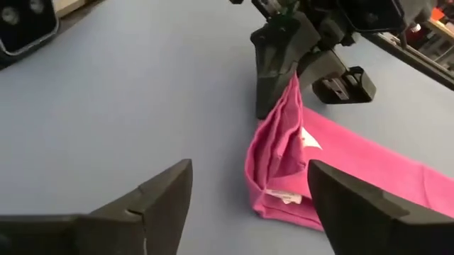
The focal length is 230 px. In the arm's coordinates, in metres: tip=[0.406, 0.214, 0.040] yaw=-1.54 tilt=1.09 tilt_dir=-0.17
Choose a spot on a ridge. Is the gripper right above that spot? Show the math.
Ridge: at (287, 113)
Spot straight below the gripper: (216, 203)
Gap right in the picture ~ 0.042 m
Gap up in the picture ~ 0.061 m
Picture right, in the arm's axes = (cos(yaw), sin(yaw)) = (cos(-1.54), sin(-1.54)) = (0.031, -1.000)
Picture up, in the arm's axes = (-sin(yaw), cos(yaw)) = (1.000, 0.031)
Move = gap right * picture right + gap up * picture up = 0.042 * (0.031, -1.000) + 0.061 * (1.000, 0.031) = (0.062, -0.040) m
Goal = tip + move = (0.406, 0.214) + (0.062, -0.040) = (0.468, 0.174) m
Length of the move = sqrt(0.062**2 + (-0.040)**2) = 0.074 m
Lined up (within 0.02 m)? 0.074 >= 0.02, so no
